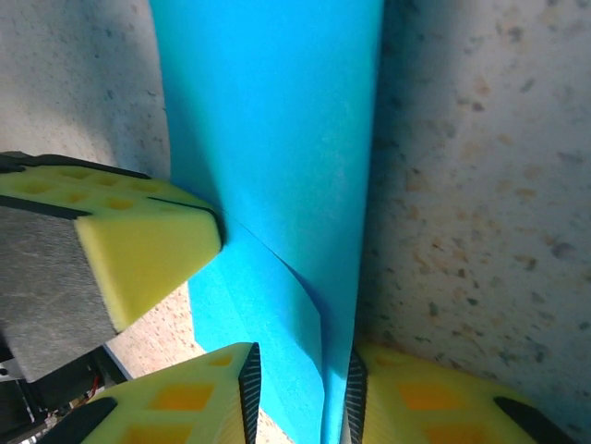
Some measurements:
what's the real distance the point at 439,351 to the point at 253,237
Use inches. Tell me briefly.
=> Approximately 2.3 inches.
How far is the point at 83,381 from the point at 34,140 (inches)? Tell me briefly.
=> Roughly 10.8 inches.
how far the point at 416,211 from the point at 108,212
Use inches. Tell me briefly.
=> My estimate is 3.1 inches.
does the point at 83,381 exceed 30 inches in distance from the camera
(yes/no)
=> No
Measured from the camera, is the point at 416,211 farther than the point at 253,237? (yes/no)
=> No
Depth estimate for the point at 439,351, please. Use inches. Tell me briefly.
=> Depth: 3.0 inches.
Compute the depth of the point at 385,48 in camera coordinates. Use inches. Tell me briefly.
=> It's about 2.5 inches away.
